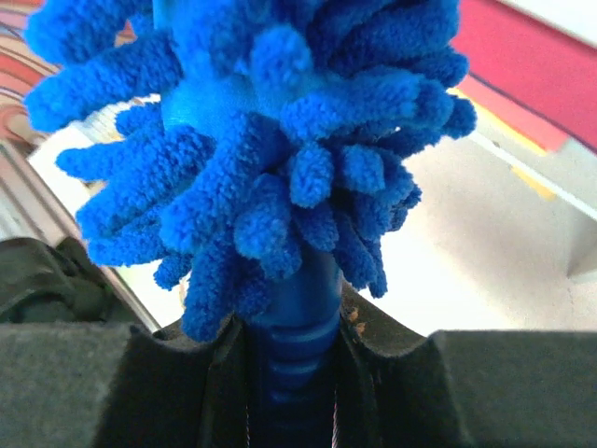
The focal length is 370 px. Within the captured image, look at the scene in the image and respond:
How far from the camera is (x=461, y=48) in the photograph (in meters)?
0.301

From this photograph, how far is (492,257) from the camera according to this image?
0.381 metres

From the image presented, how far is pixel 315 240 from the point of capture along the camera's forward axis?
0.072 meters

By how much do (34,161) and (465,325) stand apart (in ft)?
1.990

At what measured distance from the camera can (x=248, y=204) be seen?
0.207ft

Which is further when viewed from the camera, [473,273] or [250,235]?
[473,273]

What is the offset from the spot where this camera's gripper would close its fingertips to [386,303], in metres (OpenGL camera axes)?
(0.095, -0.062, -0.239)

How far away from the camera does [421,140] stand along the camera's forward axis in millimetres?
80

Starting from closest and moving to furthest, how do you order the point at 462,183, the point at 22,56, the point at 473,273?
the point at 473,273
the point at 462,183
the point at 22,56

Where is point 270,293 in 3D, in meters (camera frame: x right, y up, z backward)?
(-0.006, -0.014, -0.078)

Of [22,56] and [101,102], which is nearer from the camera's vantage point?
[101,102]

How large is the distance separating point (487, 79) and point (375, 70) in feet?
0.915

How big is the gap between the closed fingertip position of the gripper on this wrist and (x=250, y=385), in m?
0.065

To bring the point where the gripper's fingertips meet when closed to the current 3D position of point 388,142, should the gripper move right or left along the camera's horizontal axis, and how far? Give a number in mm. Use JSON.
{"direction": "right", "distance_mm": 21}

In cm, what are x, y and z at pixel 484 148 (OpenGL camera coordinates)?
(21.0, 8.9, -41.3)

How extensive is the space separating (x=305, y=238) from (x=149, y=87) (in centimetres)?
3.9

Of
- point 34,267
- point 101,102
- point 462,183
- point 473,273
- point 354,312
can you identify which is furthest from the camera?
point 462,183

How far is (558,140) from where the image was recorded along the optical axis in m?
0.275

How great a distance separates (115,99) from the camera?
0.061 meters

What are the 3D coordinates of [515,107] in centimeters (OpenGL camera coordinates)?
(17.0, 9.4, -28.5)

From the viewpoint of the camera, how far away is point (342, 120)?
2.53 inches

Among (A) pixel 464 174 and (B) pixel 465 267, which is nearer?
(B) pixel 465 267

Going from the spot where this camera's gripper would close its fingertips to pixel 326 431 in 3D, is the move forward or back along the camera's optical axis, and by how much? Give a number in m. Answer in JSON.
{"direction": "back", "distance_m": 0.055}

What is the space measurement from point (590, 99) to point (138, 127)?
0.325m

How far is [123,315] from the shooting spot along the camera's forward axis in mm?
433
